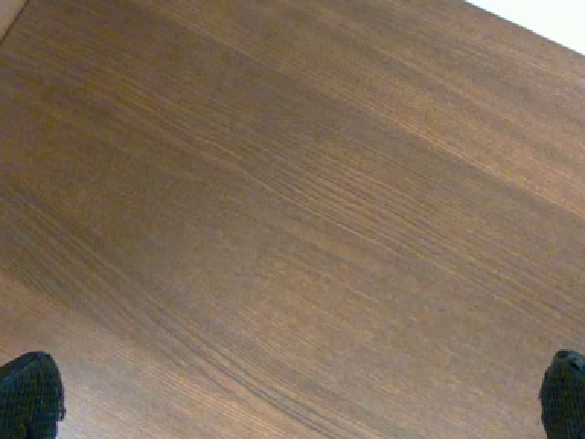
How far into the scene is point <214, 159>, counting from the camera, in centimetres? No need to be exact. Digits only.
Answer: 45
How far off is point <547, 174> from whoever took this picture, in centimetres? No need to be exact. Digits only.
Answer: 44
Distance from point <361, 316> to point <210, 360>, in centimetres? No need to be exact. Digits only.
Answer: 13
What's the distance to point <384, 308> from the camera position, in centimetres? No need to be exact. Digits only.
Answer: 43
How far do you reckon point <384, 308> is from point <547, 174>, in centimetres? No need to be exact. Digits only.
Answer: 19
Tell me the distance between the camera and point <210, 360>. Answer in centimetres. No need to be exact. Digits only.
Answer: 43
Tell me how far into the scene point <448, 397> sits, measured from the camera. Answer in centimetres. No need to be exact. Digits only.
Answer: 42
